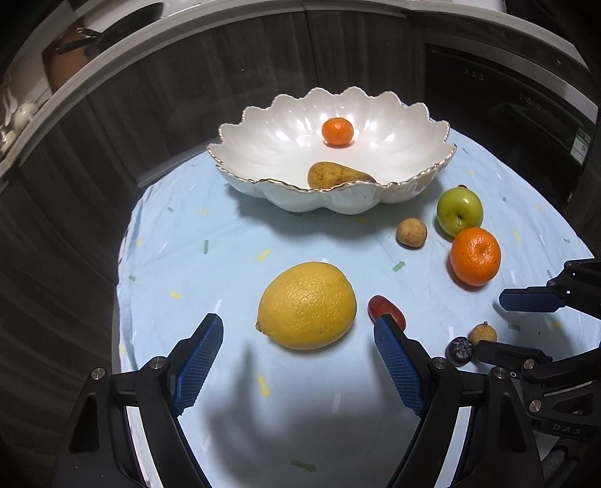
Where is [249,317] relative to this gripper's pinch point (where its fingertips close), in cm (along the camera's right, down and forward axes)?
(-3.7, 1.3, 4.2)

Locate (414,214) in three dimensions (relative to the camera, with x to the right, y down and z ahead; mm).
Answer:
(116, -41, 208)

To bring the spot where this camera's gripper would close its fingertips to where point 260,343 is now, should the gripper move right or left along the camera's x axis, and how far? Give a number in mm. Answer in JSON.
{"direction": "left", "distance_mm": 27}

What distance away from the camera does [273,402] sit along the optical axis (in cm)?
13.0

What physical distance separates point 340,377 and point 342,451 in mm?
52

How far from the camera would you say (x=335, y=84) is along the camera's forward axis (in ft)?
1.736

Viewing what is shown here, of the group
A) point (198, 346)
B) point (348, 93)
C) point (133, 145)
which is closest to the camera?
point (198, 346)

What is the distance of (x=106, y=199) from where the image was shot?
0.504m

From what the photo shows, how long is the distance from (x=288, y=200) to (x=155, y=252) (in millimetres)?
168

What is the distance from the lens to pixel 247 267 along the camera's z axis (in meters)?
0.201

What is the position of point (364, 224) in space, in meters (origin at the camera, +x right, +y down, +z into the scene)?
(0.063, -0.030, 0.211)

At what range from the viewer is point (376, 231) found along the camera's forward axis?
205 millimetres

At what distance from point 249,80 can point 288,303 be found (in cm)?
58.4

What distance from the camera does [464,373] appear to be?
0.209 feet

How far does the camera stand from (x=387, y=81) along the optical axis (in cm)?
55.2

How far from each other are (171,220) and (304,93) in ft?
1.705

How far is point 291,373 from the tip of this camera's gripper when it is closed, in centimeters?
4.6

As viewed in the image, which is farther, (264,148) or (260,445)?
(264,148)

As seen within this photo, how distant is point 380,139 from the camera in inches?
11.48

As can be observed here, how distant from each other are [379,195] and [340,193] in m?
0.032

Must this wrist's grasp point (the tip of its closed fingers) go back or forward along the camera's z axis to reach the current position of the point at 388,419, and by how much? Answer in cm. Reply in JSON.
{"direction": "back", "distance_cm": 2.0}

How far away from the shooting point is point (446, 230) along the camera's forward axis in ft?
0.583

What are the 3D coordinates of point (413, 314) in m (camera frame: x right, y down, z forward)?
(0.086, 0.044, 0.152)

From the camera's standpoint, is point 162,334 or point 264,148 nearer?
point 162,334

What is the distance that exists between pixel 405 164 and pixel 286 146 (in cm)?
16.8

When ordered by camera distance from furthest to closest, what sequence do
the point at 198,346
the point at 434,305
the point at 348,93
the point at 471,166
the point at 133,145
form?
the point at 133,145
the point at 348,93
the point at 471,166
the point at 434,305
the point at 198,346

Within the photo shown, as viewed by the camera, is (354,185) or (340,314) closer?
(340,314)
